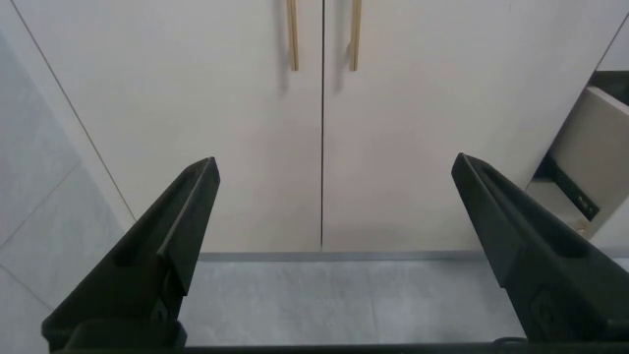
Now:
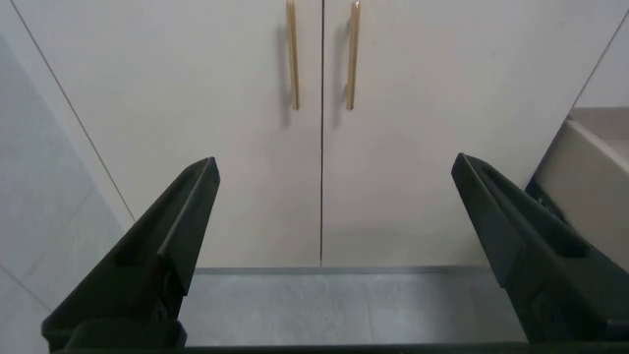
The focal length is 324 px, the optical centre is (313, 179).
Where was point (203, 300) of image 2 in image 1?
[198, 287]
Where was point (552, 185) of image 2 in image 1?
[569, 159]
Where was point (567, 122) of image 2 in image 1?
[587, 89]
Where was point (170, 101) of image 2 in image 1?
[158, 62]
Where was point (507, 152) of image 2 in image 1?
[522, 122]
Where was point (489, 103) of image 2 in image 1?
[504, 64]
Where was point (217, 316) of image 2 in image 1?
[212, 303]
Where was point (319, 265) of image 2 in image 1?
[320, 249]
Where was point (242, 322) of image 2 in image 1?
[238, 309]
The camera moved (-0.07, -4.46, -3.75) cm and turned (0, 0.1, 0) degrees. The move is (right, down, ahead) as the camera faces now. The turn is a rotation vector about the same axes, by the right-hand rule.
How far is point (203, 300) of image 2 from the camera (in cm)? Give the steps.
Match in image 1: (198, 287)
Lens distortion: small
With the camera's turn undone = (198, 287) rotated by (0, -0.1, 0) degrees = (197, 287)
Disparity in y = 287 - 300 = -13 px
Pixels from centre = 287 - 179 = 108 px
Depth = (focal length * move down - pixels from centre * move ahead) / disparity = (324 * (-4.46) - 108 * (-3.75)) / (-13) = (-1445.04 - (-405)) / (-13) = -1040.04 / (-13) = 80.0 cm
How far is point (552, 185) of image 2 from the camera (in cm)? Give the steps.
Match in image 1: (569, 159)
Lens distortion: small
With the camera's turn undone = (569, 159) rotated by (0, -0.1, 0) degrees = (568, 159)
Disparity in y = 159 - 185 = -26 px
Pixels from centre = 159 - 179 = -20 px
Depth = (focal length * move down - pixels from centre * move ahead) / disparity = (324 * (-4.46) - (-20) * (-3.75)) / (-26) = (-1445.04 - 75) / (-26) = -1520.04 / (-26) = 58.5 cm
